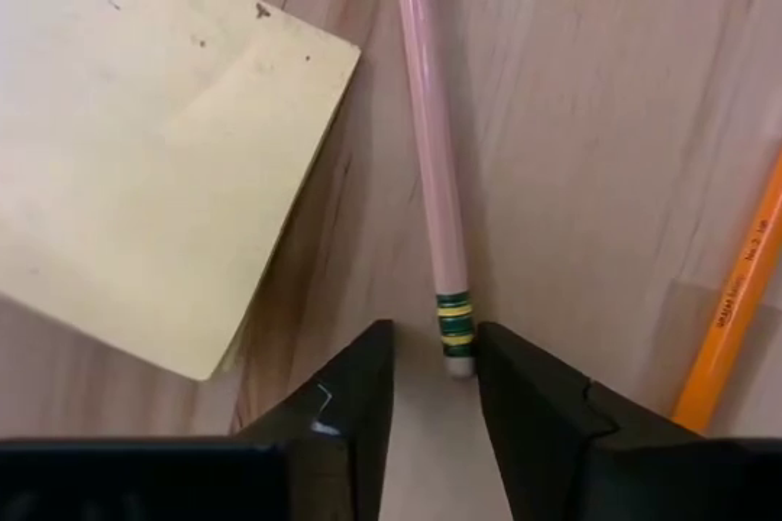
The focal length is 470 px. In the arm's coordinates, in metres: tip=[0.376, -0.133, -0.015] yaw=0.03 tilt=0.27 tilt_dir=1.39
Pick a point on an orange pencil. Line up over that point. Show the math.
Orange pencil: pixel (759, 248)
Going straight down, the gripper lands at: (443, 346)
Offset right in the image ≈ 0.074 m
Offset up in the image ≈ 0.023 m
Image right, in the arm's axes = (cos(yaw), sin(yaw)) = (cos(0.03), sin(0.03)) = (1.000, 0.030)
Image up, in the arm's axes = (-sin(yaw), cos(yaw)) = (-0.030, 1.000)
Move = offset right * image right + offset up * image up = 0.074 * (1.000, 0.030) + 0.023 * (-0.030, 1.000) = (0.073, 0.025) m
Target = tip + move = (0.376, -0.133) + (0.073, 0.025) = (0.449, -0.108) m
Distance to move = sqrt(0.073^2 + 0.025^2) = 0.077 m
Lined up before moving (within 0.02 m)? 0.077 >= 0.02, so no
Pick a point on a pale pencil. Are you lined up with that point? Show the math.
Pale pencil: pixel (430, 172)
Going straight down, the gripper lands at: (443, 346)
Offset right in the image ≈ -0.003 m
Offset up in the image ≈ 0.039 m
Image right, in the arm's axes = (cos(yaw), sin(yaw)) = (cos(0.03), sin(0.03)) = (1.000, 0.030)
Image up, in the arm's axes = (-sin(yaw), cos(yaw)) = (-0.030, 1.000)
Move = offset right * image right + offset up * image up = -0.003 * (1.000, 0.030) + 0.039 * (-0.030, 1.000) = (-0.004, 0.039) m
Target = tip + move = (0.376, -0.133) + (-0.004, 0.039) = (0.372, -0.094) m
Distance to move = sqrt((-0.004)^2 + 0.039^2) = 0.039 m
Lined up (within 0.02 m)? 0.039 >= 0.02, so no
